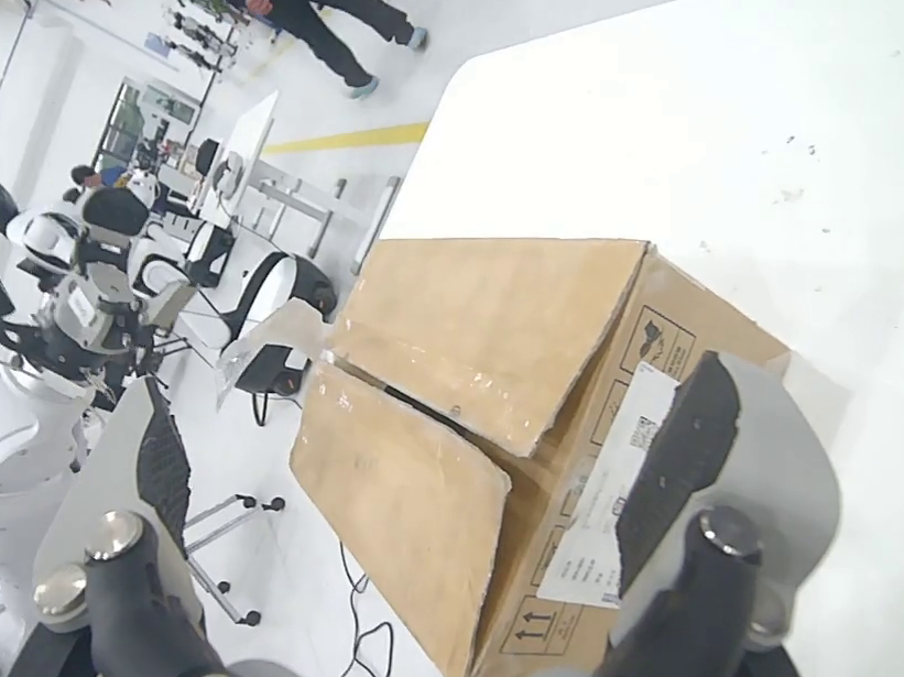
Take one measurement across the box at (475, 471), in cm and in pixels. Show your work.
Real span ≈ 24.9 cm
Edge pixels: (392, 607), (619, 241)
Span in the image = √((619 − 392)² + (607 − 241)²) = 431 px
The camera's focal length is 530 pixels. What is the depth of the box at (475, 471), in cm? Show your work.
Distance from the camera = focal length × real span / span in the image = 530 × 24.9 / 431 = 30.6 cm
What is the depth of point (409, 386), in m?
0.367
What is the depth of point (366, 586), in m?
1.710
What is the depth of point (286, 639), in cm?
198.5
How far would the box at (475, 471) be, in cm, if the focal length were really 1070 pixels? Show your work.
Distance from the camera = focal length × real span / span in the image = 1070 × 24.9 / 431 = 61.8 cm
